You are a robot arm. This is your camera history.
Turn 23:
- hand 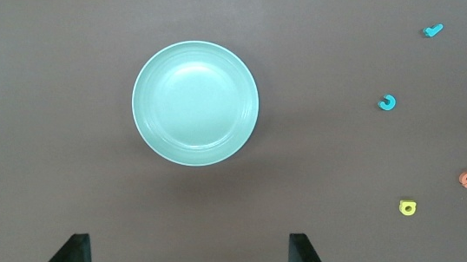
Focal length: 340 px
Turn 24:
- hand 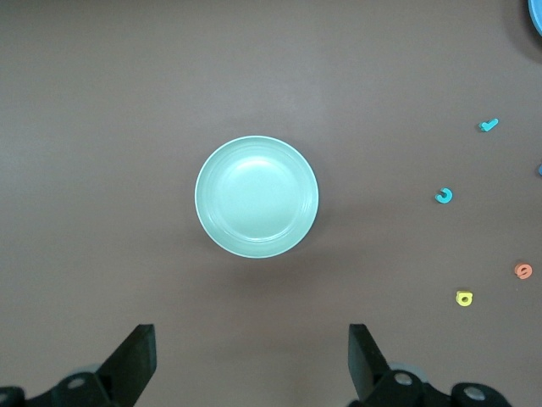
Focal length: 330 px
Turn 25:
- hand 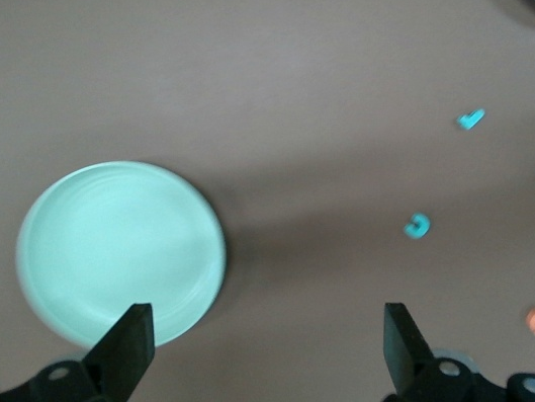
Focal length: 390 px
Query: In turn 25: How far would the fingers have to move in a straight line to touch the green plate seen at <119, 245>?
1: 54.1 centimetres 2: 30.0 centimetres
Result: 2
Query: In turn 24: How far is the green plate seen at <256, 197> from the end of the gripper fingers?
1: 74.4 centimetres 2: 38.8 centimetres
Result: 2
